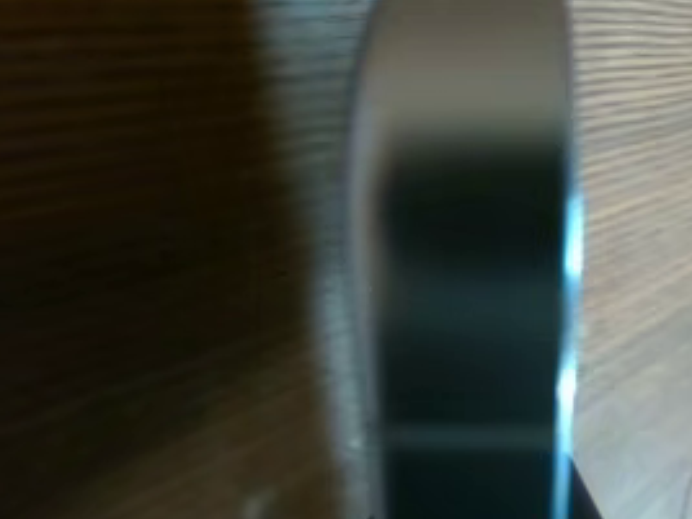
Q1. What's the camera's distance to the surface at (156, 357)? I need it in centimeters. No need to be exact. Reply in plain English.
A1. In this image, the depth of the surface at (156, 357) is roughly 10 cm.

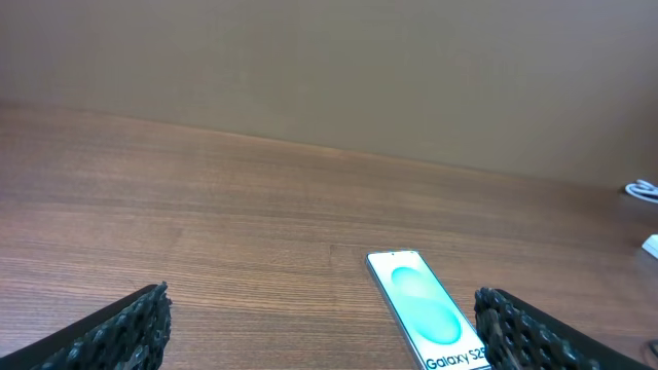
Q2. What's the camera's distance to the surface at (313, 123)? I need it in centimeters. No need to be exact. Reply in plain English.
A2. In this image, the depth of the surface at (313, 123) is roughly 61 cm.

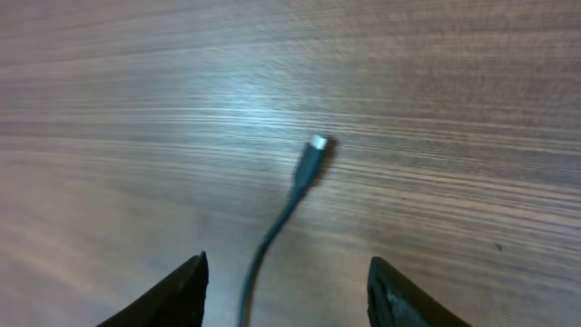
Q3. What's the camera's distance to the surface at (256, 212)? I need it in centimeters. No need to be exact. Reply in plain English.
A3. In this image, the depth of the surface at (256, 212) is roughly 19 cm.

